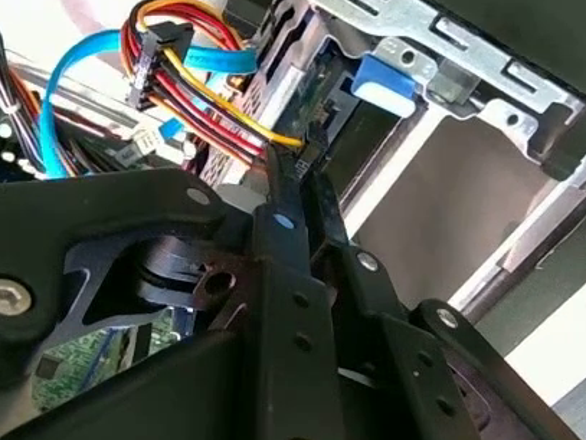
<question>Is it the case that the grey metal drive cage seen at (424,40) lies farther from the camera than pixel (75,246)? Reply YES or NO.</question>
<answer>YES</answer>
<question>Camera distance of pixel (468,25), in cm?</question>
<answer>13.5 cm</answer>
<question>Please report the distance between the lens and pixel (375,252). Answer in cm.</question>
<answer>29.2 cm</answer>
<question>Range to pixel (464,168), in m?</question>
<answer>0.246 m</answer>
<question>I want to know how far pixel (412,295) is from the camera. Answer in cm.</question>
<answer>24.6 cm</answer>
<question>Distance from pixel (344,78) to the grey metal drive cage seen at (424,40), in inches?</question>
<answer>1.0 in</answer>
